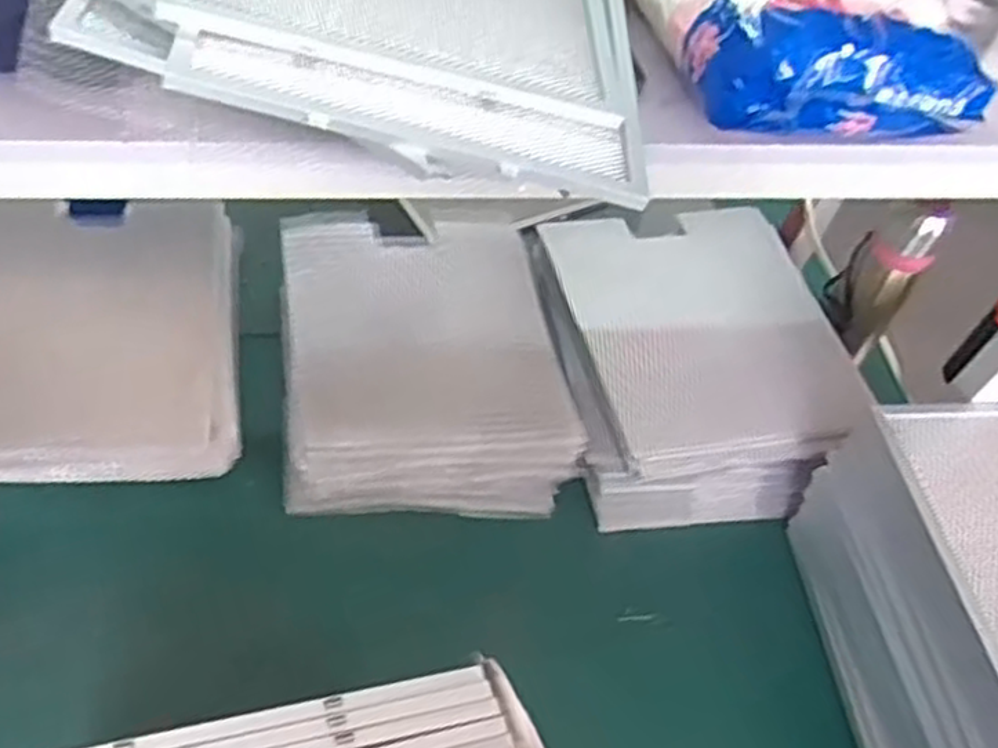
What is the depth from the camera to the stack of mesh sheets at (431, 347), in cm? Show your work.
Edges: (283, 435), (585, 434)
Actual span across the view ≈ 33.1 cm
Span in pixels = √((585 - 283)² + (435 - 434)²) = 302 px
Focal length ≈ 910 px
Distance = focal length · actual span / span in pixels = 910 · 33.1 / 302 = 99.7 cm
